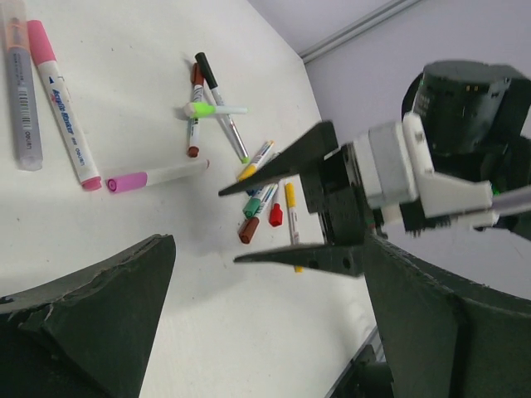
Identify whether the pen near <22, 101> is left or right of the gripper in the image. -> left
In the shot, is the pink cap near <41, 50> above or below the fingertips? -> above
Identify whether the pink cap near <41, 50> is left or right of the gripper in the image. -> left
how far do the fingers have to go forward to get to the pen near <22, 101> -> 3.5 in
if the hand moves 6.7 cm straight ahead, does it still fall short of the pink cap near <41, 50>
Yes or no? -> yes
